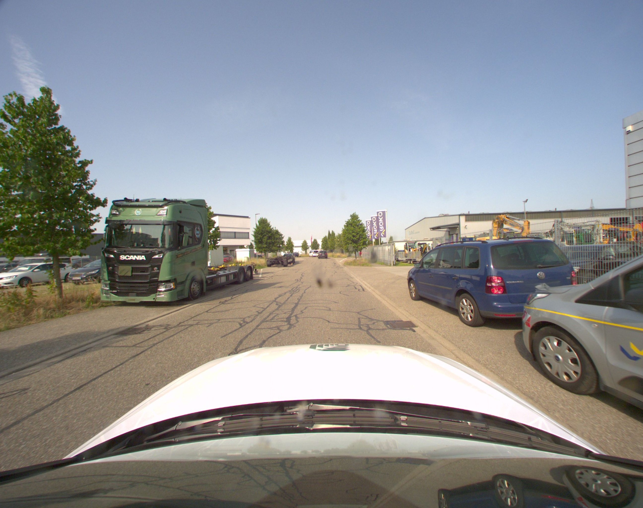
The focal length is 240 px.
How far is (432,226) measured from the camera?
61.1 m

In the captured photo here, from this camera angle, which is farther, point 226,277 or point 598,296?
point 226,277

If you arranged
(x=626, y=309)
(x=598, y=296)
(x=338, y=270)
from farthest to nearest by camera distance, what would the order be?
(x=338, y=270) → (x=598, y=296) → (x=626, y=309)

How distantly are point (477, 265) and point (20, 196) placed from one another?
11.8m

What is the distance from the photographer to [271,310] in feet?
22.2

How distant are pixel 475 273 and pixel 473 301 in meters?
0.53

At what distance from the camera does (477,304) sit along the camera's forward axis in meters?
4.32

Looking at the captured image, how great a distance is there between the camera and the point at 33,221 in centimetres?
664

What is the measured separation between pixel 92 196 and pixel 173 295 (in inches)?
168

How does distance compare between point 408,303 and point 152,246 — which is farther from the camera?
point 152,246

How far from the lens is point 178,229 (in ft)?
26.6

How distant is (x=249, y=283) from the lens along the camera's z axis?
1412cm

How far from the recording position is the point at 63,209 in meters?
7.11

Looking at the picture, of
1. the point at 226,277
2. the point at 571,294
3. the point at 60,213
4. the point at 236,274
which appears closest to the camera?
the point at 571,294

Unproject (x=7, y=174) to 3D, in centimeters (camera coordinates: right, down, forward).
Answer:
(-825, -200, 623)

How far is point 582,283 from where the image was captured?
91.6 inches

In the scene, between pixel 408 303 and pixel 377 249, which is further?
pixel 377 249

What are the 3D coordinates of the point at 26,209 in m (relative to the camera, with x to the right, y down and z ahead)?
(-8.29, -1.18, 6.67)

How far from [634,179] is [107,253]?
23.4 meters

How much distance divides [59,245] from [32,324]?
2.24m

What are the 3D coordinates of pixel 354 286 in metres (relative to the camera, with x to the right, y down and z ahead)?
(1.32, 1.57, 11.23)

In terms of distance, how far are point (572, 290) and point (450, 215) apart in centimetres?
5564

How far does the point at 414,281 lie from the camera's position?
708cm
